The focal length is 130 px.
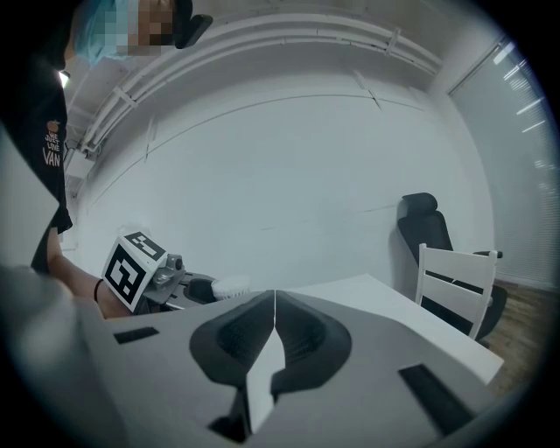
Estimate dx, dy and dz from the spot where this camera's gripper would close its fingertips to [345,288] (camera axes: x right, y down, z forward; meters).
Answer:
(0.280, 0.211, 0.374)

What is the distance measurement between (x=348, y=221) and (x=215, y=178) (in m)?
1.00

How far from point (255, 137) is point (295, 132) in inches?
11.78

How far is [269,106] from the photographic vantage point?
35.25 inches

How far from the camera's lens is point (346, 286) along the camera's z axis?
0.49m

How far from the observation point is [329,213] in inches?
32.61

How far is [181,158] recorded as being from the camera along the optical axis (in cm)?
95.2

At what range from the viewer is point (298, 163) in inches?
33.73

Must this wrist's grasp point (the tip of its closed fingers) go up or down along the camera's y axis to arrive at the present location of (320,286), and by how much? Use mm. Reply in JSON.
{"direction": "down", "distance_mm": 228}

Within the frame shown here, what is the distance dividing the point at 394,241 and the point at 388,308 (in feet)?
2.38

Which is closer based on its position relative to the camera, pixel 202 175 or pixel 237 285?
pixel 237 285

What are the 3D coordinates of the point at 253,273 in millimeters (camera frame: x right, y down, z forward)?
(-174, 335, 861)

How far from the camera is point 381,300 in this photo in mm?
329

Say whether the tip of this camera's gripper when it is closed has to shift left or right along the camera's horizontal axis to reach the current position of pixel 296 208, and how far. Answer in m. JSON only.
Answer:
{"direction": "right", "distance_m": 0.119}

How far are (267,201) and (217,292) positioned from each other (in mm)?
750

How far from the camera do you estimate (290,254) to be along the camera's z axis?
0.84 meters

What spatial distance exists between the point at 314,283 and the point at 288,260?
237 millimetres

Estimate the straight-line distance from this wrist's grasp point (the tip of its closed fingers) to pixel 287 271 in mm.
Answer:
781

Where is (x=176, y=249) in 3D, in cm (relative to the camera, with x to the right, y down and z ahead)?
(-85.2, 21.2, 92.7)

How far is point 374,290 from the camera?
40.1cm

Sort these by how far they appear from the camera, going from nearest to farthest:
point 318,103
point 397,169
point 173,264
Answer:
point 173,264 < point 397,169 < point 318,103

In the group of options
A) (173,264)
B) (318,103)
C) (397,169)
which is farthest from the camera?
(318,103)

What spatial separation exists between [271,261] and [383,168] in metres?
1.07

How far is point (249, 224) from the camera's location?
872 millimetres

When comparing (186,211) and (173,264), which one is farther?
(186,211)

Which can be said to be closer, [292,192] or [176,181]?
[292,192]

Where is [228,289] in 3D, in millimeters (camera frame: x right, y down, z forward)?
(-66, 85, 158)
